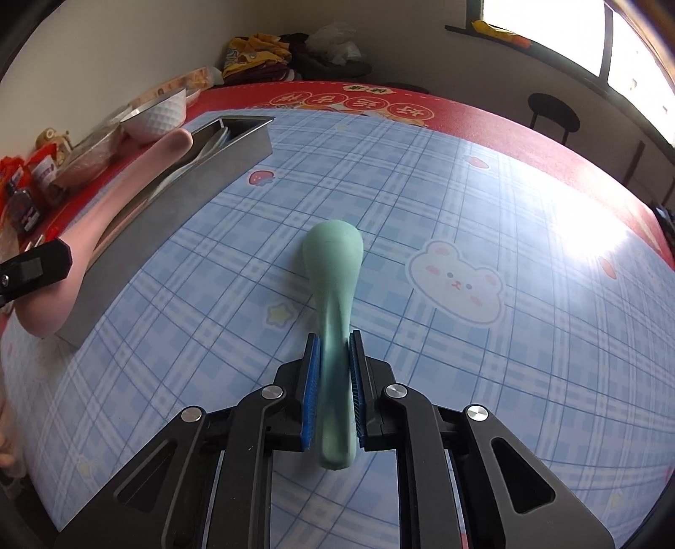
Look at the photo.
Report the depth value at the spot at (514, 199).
7.6 in.
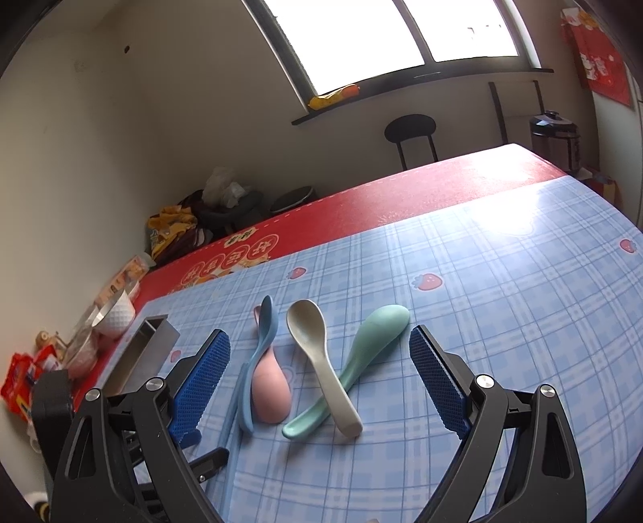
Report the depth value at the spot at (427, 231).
11.3 in.
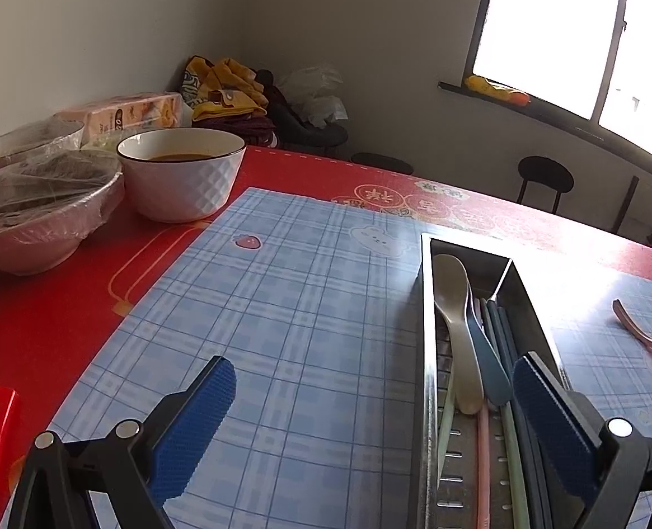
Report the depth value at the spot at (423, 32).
39.7 in.
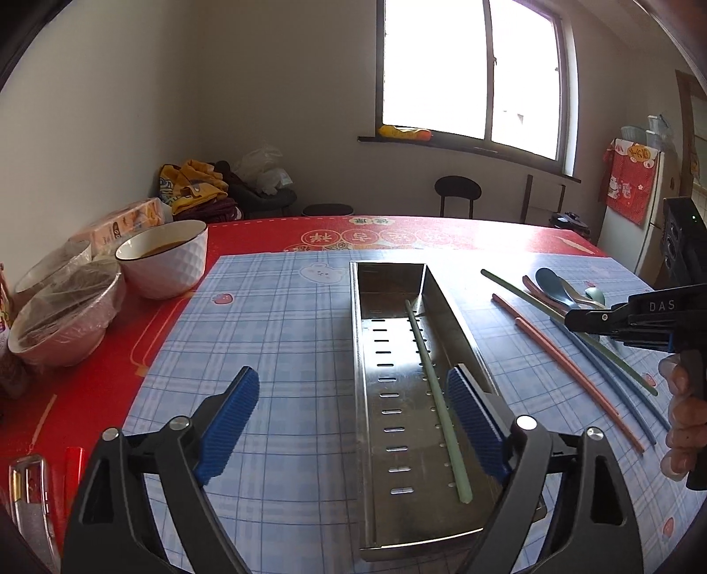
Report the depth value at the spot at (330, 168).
46.5 in.
